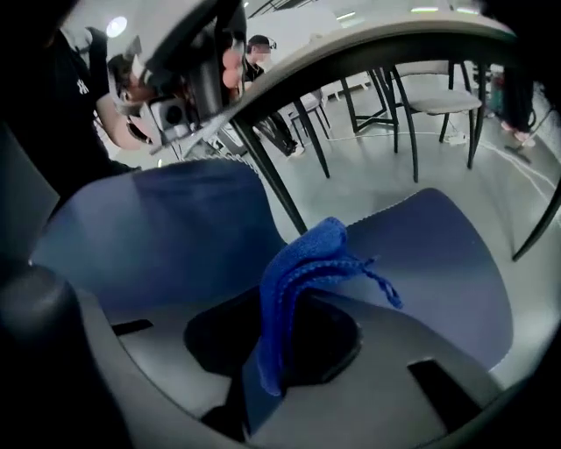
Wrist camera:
1. Where along the depth axis is pixel (209, 169), counting from the camera?
17.1cm
2. Please determine how far apart pixel (270, 253) and pixel (365, 254) are.
18.9cm
3. How far is pixel (237, 185) from me, looking through this camera?
19.7cm
4. Find the depth of pixel (344, 153).
111.4cm
5. camera distance: pixel (270, 253) less than pixel (339, 160)? Answer yes or no.
Yes
